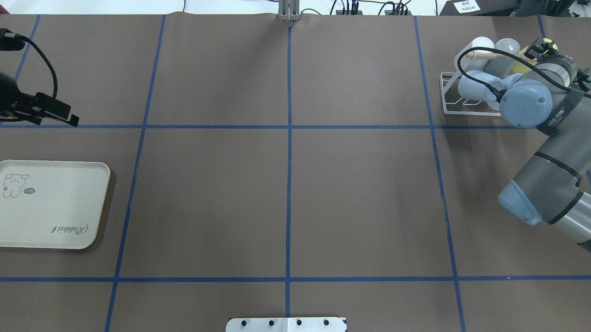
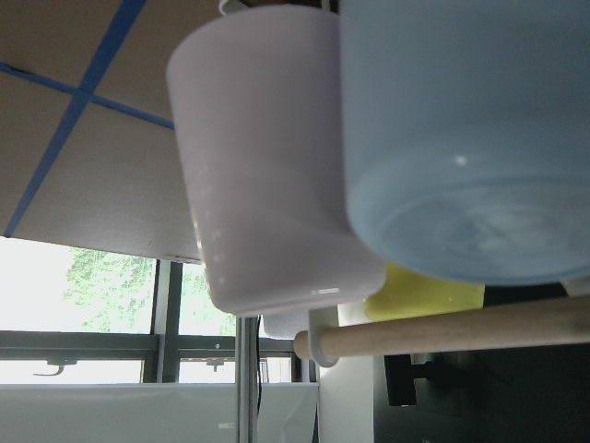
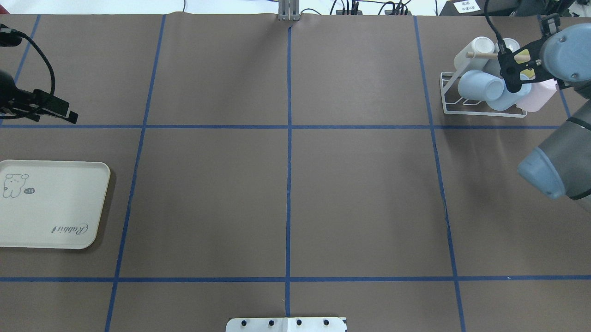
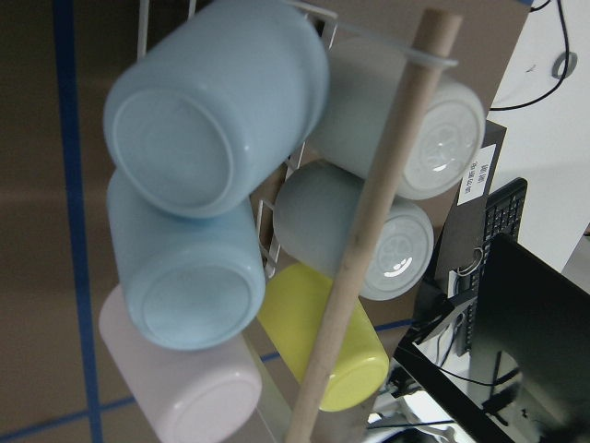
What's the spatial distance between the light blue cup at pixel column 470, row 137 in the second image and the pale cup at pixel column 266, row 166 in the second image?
About 6.2 centimeters apart.
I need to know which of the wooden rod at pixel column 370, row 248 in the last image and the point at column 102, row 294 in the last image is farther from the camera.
It's the point at column 102, row 294 in the last image.
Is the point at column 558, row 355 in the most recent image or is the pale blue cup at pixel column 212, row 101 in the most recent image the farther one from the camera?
The point at column 558, row 355 in the most recent image is deeper.
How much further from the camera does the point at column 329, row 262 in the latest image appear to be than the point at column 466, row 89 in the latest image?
Approximately 5.2 centimeters.
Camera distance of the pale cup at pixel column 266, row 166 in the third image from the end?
Looks like 11.4 centimeters.
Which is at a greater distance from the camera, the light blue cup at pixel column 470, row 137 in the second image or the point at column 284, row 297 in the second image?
Probably the point at column 284, row 297 in the second image.
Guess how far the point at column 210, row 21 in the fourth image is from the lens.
Looks like 15.8 centimeters.
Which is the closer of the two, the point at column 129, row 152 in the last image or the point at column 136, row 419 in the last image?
The point at column 129, row 152 in the last image.
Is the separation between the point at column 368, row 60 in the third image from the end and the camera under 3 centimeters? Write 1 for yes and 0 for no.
0
